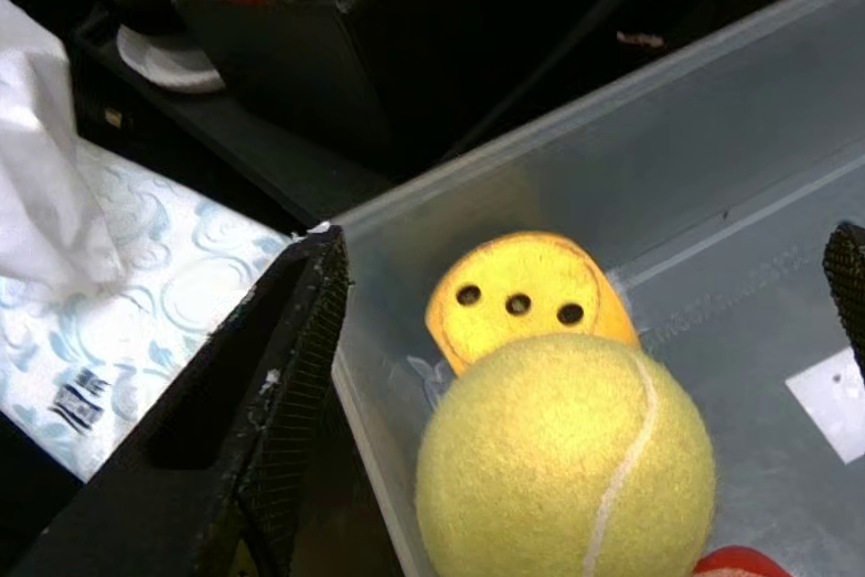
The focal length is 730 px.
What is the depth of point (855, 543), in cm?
21.8
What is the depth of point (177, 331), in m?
0.267
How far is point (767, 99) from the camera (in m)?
0.249
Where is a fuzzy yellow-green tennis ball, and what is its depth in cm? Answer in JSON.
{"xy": [555, 502], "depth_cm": 14.9}
